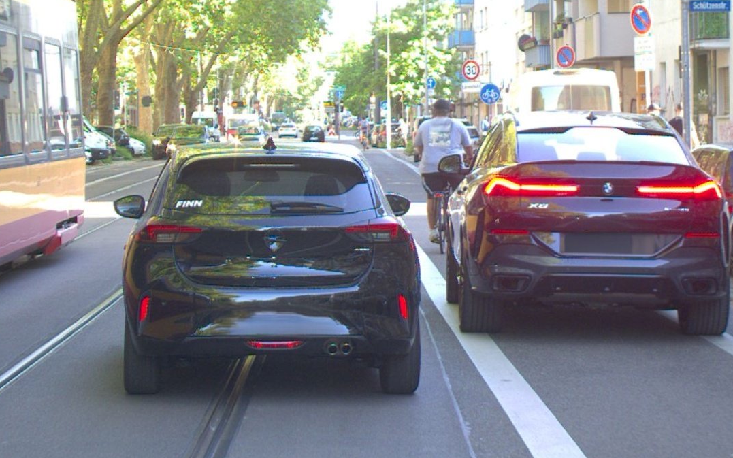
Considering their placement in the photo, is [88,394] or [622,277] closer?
[88,394]

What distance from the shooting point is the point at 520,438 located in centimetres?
1177

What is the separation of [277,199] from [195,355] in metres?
0.97

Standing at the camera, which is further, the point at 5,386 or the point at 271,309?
the point at 5,386

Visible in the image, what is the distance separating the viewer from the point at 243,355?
498 inches

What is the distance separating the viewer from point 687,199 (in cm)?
1673

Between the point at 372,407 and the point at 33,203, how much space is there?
9444mm

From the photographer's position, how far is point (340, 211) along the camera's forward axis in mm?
12760

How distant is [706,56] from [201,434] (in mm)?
54243

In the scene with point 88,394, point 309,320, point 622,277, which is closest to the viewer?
point 309,320

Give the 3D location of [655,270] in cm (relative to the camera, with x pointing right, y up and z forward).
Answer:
(207, -29, 1668)

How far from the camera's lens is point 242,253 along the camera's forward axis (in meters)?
12.7

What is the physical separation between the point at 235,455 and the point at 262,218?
205cm

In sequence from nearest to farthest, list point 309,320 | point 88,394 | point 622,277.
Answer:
1. point 309,320
2. point 88,394
3. point 622,277

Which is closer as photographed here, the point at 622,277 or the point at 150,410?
the point at 150,410

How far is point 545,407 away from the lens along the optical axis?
42.8 ft

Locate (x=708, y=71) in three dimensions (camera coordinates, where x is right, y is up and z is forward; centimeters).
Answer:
(950, 433, 6480)

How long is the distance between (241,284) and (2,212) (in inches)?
307

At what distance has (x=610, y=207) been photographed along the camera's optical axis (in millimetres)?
16723

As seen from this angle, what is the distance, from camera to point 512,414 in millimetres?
12781

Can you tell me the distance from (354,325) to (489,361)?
3.02 metres

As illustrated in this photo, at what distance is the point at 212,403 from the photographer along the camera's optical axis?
519 inches

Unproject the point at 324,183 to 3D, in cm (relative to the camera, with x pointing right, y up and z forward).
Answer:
(-24, 25, 1305)
